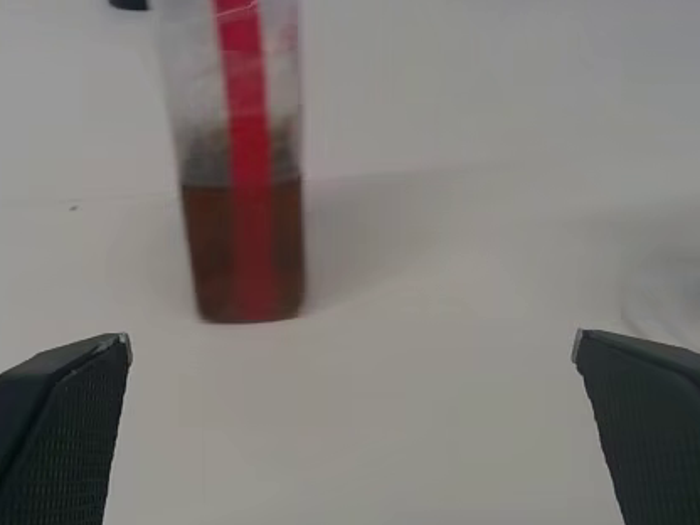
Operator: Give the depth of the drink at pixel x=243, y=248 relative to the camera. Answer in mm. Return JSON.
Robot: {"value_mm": 223}
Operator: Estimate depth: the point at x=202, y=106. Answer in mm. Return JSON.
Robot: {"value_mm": 195}
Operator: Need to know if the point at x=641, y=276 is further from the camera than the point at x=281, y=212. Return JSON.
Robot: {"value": true}
